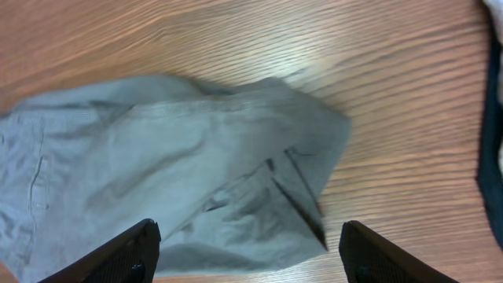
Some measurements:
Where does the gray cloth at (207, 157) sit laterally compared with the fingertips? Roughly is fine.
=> 0.03 m to the left
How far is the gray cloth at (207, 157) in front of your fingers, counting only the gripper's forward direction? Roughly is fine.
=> 0.09 m
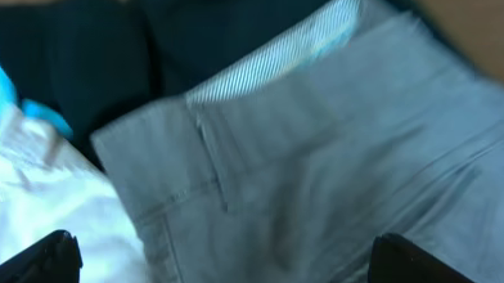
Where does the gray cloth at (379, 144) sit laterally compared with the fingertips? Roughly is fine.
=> 0.09 m to the right
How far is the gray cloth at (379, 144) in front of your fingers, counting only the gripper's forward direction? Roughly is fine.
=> 0.14 m
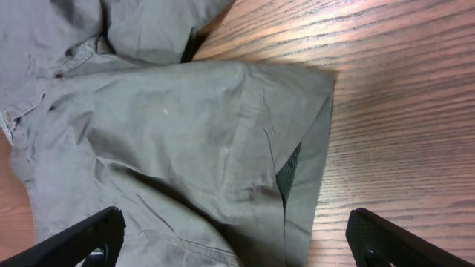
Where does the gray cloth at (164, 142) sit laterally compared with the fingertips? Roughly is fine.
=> 0.08 m to the left
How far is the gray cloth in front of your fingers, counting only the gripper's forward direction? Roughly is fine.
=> 0.16 m
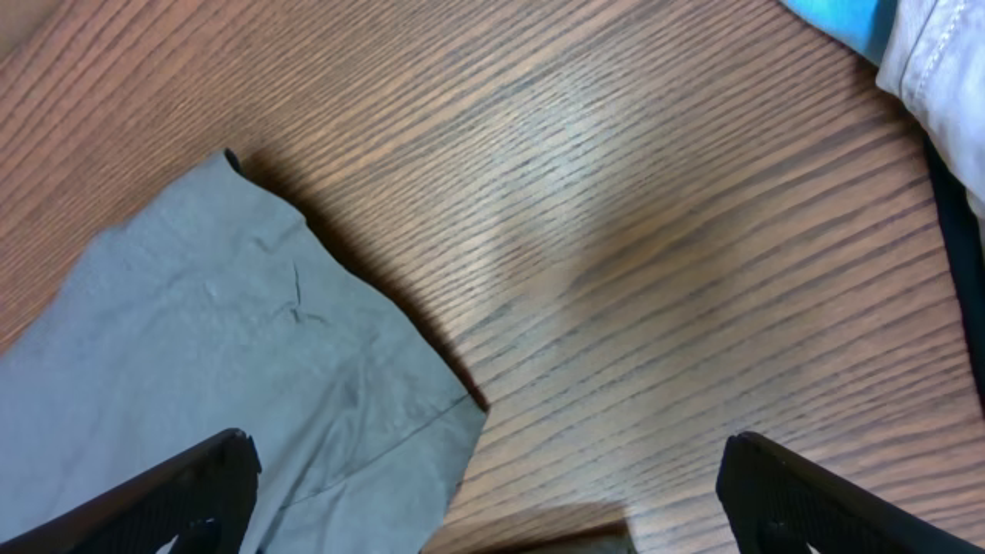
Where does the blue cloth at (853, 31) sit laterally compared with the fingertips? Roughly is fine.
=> 0.13 m to the right
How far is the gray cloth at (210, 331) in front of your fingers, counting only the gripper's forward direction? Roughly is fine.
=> 0.16 m
